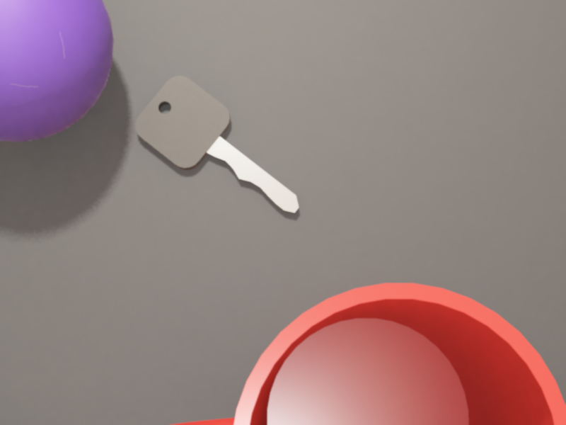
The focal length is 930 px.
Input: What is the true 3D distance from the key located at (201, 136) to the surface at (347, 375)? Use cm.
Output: approx. 8.5 cm
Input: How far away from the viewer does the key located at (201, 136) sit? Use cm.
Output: approx. 28.9 cm
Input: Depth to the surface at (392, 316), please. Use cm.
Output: approx. 25.6 cm
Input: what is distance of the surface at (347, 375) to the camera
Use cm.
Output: approx. 27.7 cm
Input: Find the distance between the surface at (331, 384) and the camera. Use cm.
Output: approx. 27.6 cm
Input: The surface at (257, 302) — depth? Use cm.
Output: approx. 28.5 cm
